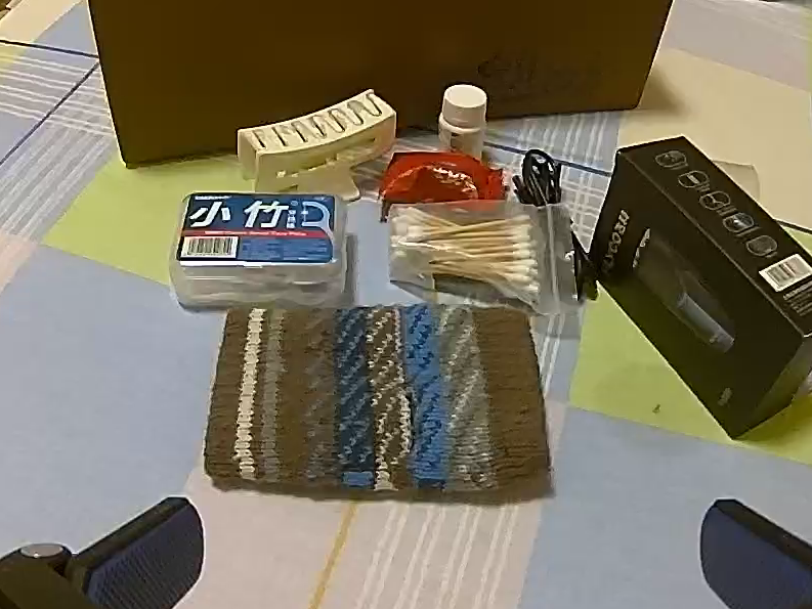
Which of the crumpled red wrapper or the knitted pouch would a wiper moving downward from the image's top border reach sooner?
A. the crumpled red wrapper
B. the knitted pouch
A. the crumpled red wrapper
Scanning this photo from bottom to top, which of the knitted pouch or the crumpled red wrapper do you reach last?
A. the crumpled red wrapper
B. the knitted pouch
A. the crumpled red wrapper
